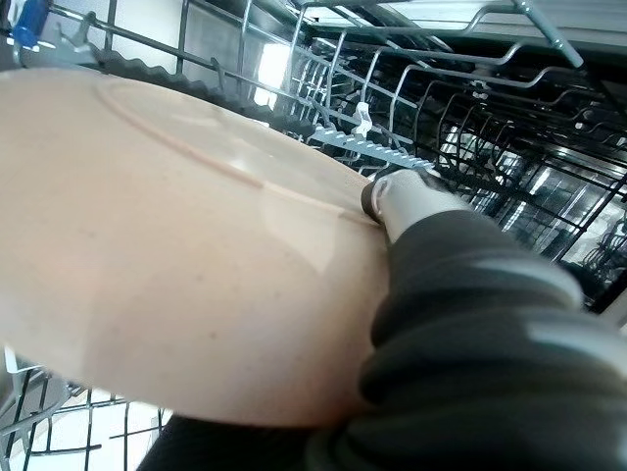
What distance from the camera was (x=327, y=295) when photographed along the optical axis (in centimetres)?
7.0

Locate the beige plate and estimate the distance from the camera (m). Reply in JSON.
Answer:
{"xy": [177, 255], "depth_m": 0.063}

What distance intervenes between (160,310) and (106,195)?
2.7 centimetres

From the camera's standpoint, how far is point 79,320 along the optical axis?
57 millimetres

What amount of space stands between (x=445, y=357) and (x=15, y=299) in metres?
0.076

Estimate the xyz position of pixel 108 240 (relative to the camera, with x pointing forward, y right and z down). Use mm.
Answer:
(60, -40, 0)

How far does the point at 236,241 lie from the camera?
6.7 cm

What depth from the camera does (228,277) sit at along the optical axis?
64mm

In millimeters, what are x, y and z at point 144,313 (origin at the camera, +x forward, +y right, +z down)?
(59, -32, 15)

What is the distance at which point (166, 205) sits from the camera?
6.6 cm

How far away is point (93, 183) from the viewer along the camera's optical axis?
0.064 meters

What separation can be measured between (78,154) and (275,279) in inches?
2.05

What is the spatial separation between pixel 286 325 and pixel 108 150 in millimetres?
57

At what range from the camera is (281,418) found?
6.0 centimetres

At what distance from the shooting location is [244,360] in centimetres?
6.0
